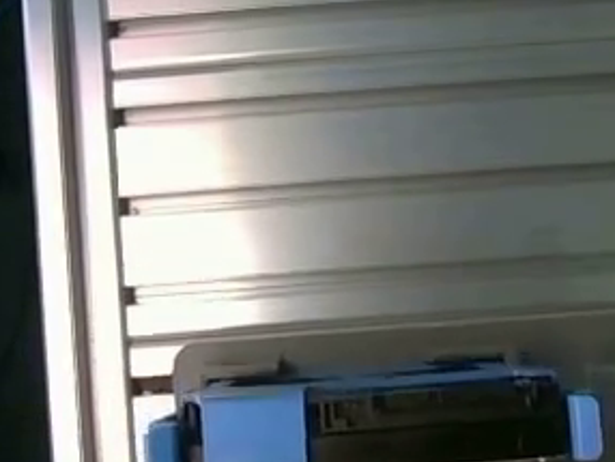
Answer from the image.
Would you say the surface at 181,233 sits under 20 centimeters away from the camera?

No

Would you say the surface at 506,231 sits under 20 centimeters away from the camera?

No

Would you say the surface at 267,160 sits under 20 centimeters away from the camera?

No

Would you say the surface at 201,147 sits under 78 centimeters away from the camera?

Yes

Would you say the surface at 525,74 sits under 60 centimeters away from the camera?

Yes

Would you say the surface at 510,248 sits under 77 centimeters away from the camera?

Yes

